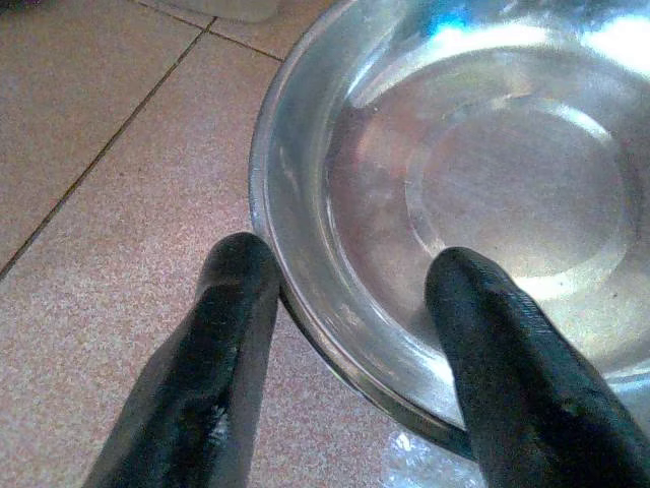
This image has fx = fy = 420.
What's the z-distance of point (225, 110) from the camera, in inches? It's roughly 6.2 inches from the lens.
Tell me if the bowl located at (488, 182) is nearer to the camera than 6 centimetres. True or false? false
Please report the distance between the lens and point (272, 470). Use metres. Maybe 0.106 metres.
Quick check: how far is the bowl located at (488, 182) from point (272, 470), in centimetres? 11.1 centimetres or so.
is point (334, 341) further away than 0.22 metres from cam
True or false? false
